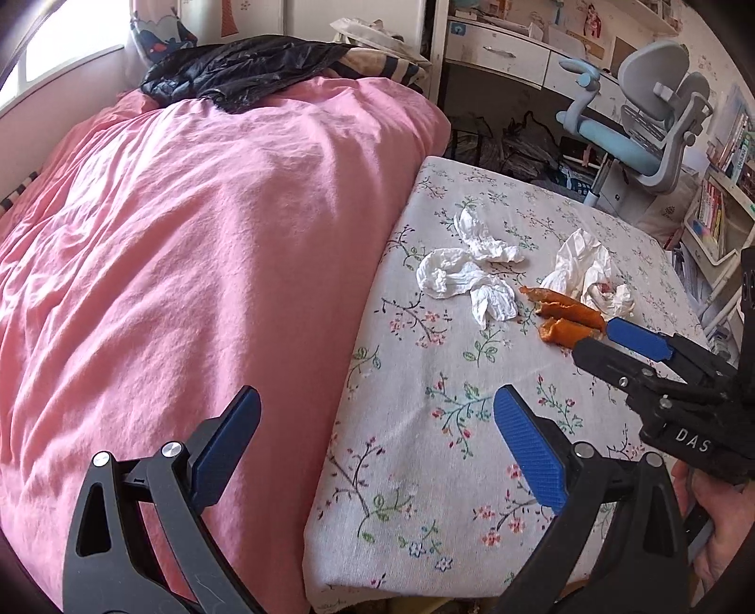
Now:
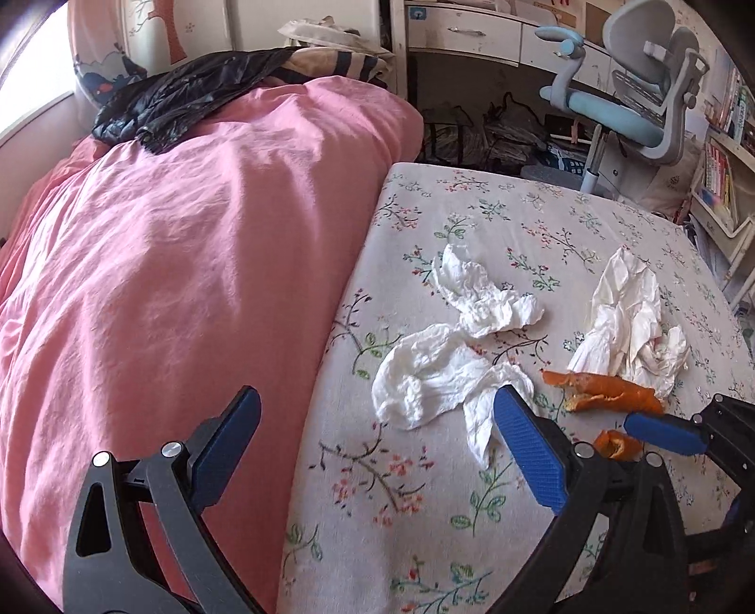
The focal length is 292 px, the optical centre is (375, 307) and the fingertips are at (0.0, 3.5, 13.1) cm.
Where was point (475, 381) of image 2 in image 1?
[477, 278]
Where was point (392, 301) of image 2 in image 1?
[427, 234]
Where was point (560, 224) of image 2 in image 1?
[546, 215]
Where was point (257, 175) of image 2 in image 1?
[339, 143]
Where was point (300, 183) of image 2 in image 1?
[368, 155]
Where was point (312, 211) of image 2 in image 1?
[377, 175]
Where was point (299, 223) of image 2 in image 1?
[368, 181]
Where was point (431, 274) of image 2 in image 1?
[452, 225]
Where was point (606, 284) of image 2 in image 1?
[567, 249]
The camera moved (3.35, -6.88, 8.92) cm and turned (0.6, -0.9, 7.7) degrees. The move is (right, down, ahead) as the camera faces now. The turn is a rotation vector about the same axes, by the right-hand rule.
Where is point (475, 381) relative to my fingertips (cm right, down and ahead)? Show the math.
In image 1: (477, 278)
Lens distortion: small
Corrected for the turn = (477, 278) rotated by (-0.6, 0.9, -7.7) degrees = (477, 267)
Parallax in y = 267 - 381 = -114 px
Pixels from centre = 267 - 307 = -40 px
Depth = (focal length × move down - pixels from centre × move ahead) / parallax = (292 × (-6.88) - (-40) × 8.92) / (-114) = (-2008.96 - (-356.8)) / (-114) = -1652.16 / (-114) = 14.5 cm
Right of the camera ≈ 5.3 cm
Down from the camera ≈ 3.9 cm
Offset = (right, down, depth) - fingertips = (5.3, 3.9, 14.5) - (0.0, 3.5, 13.1) = (5.3, 0.4, 1.4) cm
Between the fingers? no
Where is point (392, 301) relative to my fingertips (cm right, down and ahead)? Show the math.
In image 1: (427, 234)
Lens distortion: small
Corrected for the turn = (427, 234) rotated by (-0.6, 0.9, -7.7) degrees = (422, 230)
Parallax in y = 230 - 301 = -71 px
Pixels from centre = 230 - 307 = -77 px
Depth = (focal length × move down - pixels from centre × move ahead) / parallax = (292 × (-6.88) - (-77) × 8.92) / (-71) = (-2008.96 - (-686.84)) / (-71) = -1322.12 / (-71) = 18.6 cm
Right of the camera = (x - centre x) × depth / focal length = (392 - 375) × 18.6 / 292 = 1.1 cm
Down from the camera = (y - centre y) × depth / focal length = (301 - 307) × 18.6 / 292 = -0.4 cm
Offset = (right, down, depth) - fingertips = (1.1, -0.4, 18.6) - (0.0, 3.5, 13.1) = (1.1, -3.9, 5.5) cm
Between the fingers? no
